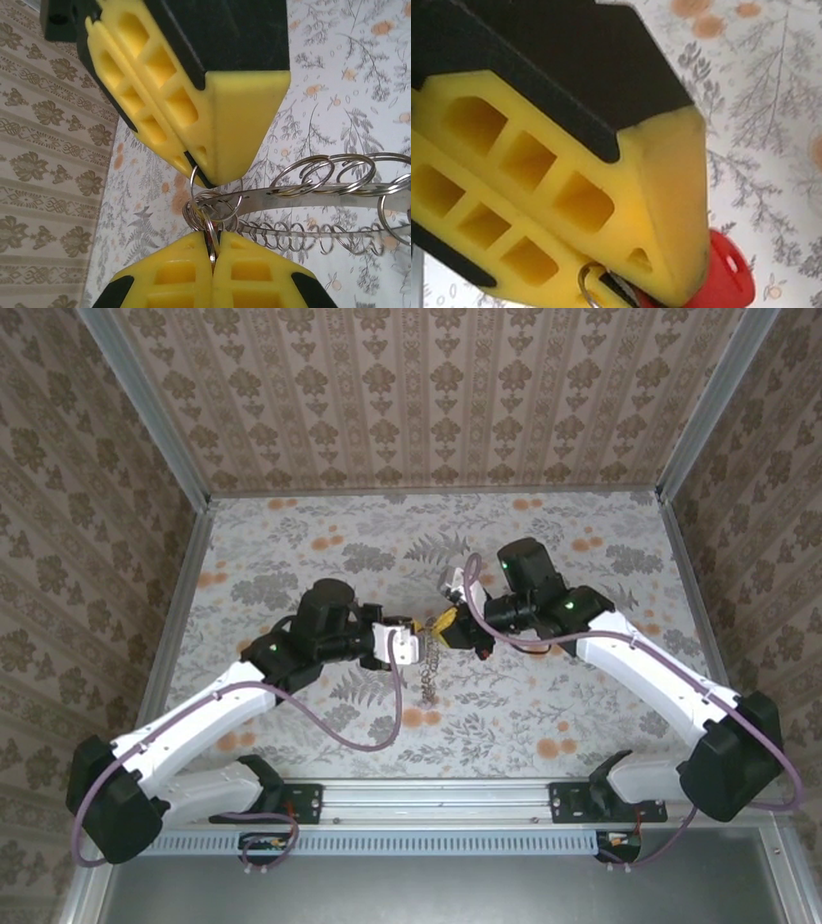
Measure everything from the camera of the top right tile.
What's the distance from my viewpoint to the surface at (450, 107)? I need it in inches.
3.6 in
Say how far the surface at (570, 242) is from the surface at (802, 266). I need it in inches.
10.6 in
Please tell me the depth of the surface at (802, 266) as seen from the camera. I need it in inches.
13.0 in
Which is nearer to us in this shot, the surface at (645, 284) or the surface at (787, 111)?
the surface at (645, 284)
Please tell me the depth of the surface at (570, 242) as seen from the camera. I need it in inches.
3.9 in
